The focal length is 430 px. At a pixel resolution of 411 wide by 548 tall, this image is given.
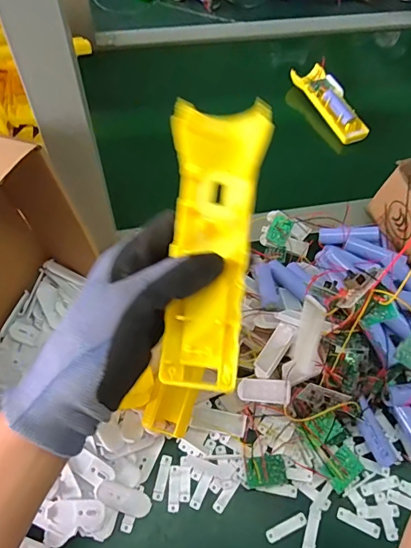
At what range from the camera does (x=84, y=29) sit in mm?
662

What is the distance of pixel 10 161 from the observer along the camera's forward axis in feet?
0.926

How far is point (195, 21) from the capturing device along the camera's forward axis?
2.567 feet

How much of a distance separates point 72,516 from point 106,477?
0.127ft

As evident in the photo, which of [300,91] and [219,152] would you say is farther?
[300,91]

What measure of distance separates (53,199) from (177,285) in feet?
0.804

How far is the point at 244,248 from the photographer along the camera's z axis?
0.241m

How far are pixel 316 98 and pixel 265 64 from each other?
1.194ft

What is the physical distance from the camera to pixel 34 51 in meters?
0.284

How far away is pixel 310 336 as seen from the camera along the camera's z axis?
297 millimetres

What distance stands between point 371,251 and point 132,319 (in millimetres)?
328

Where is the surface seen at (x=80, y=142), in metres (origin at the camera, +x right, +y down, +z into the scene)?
(-0.102, -0.107, 0.348)

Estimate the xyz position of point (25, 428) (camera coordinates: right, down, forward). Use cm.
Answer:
(-9.2, 7.9, 21.8)

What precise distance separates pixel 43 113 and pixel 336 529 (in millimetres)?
415

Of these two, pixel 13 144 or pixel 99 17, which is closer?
pixel 13 144

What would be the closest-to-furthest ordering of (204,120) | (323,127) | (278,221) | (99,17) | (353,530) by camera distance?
(204,120)
(353,530)
(278,221)
(323,127)
(99,17)

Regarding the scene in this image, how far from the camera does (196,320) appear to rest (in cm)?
24.4

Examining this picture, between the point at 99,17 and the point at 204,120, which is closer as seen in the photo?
the point at 204,120

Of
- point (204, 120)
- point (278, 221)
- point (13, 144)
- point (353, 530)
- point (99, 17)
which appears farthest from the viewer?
point (99, 17)

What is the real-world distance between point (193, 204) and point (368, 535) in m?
0.318

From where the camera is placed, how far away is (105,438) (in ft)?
1.260

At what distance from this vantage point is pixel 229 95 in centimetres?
97.9

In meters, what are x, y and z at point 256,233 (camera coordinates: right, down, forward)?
(0.063, -0.051, 0.530)
